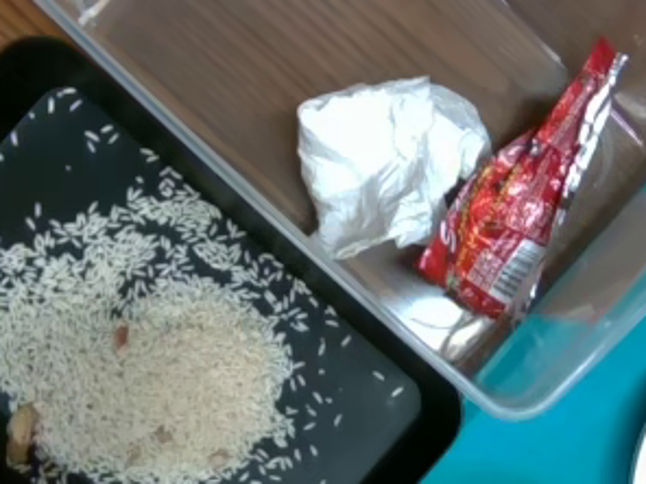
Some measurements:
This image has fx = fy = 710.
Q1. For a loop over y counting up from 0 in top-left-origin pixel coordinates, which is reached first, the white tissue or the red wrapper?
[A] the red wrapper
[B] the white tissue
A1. [B]

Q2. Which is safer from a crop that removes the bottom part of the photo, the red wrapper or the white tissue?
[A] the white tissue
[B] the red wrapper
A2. [A]

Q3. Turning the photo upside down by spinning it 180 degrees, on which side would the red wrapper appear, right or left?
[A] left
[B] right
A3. [A]

